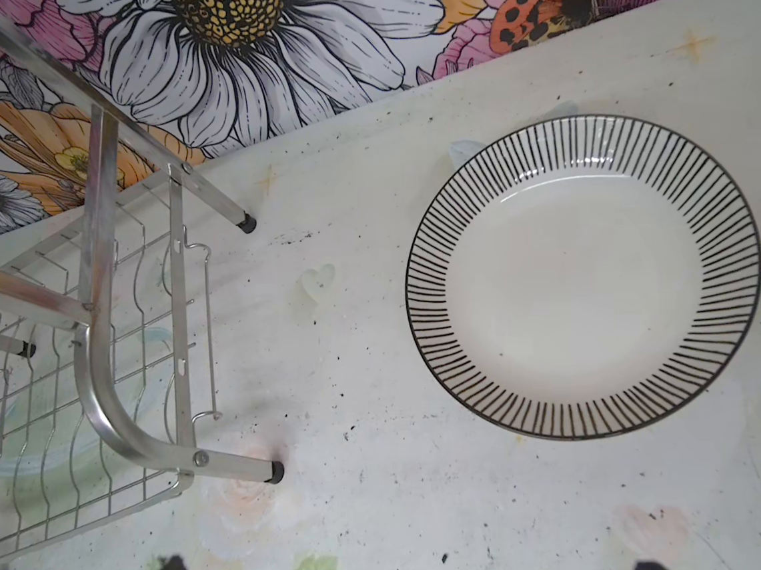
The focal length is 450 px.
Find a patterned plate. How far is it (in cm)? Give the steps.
Position in the image: (583, 280)
Opposite edges: (583, 116), (583, 438)
Apparent size = 438 - 116 = 322 px
Real size ~ 19.7 cm
Depth = focal length * real size / apparent size = 450 * 19.7 / 322 = 27.5 cm
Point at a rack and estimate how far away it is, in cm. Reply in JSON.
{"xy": [103, 271], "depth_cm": 26.1}
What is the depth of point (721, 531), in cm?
23.9
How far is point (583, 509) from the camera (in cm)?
26.6
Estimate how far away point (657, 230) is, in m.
0.285
